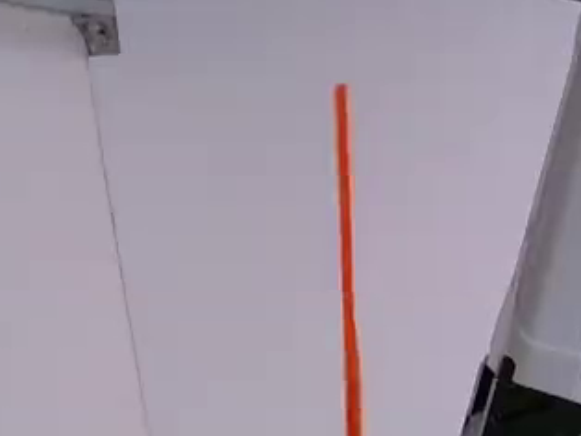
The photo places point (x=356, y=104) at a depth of 809 mm.
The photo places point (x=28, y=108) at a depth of 693 mm.
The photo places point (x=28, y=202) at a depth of 680 mm.
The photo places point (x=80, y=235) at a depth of 781 mm.
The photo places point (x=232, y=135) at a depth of 833 mm.
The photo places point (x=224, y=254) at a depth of 861 mm.
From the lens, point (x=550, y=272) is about 258 mm away.
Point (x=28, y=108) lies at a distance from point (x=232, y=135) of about 224 mm.
